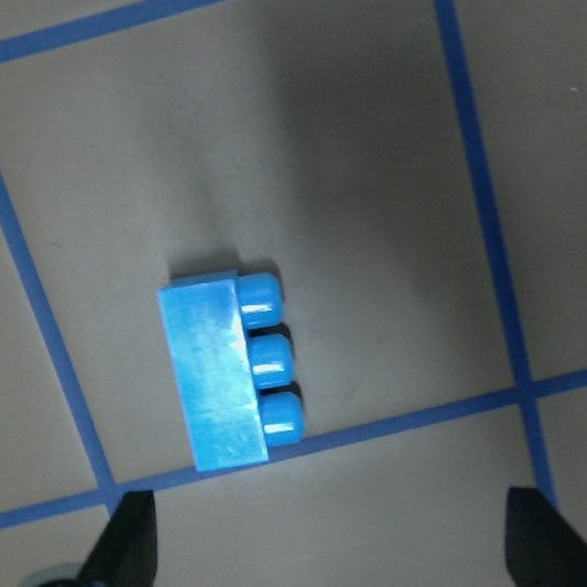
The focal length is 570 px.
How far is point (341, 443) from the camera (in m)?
0.323
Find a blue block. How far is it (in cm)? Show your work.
Pixel: (224, 365)
Opposite edges: (175, 378), (292, 356)
Apparent span = sqrt((292 - 175)^2 + (378 - 356)^2) = 119 px
True span: about 5.8 cm
Depth = focal length * true span / apparent span = 570 * 5.8 / 119 = 27.8 cm
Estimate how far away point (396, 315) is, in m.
0.307
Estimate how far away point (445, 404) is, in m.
0.318
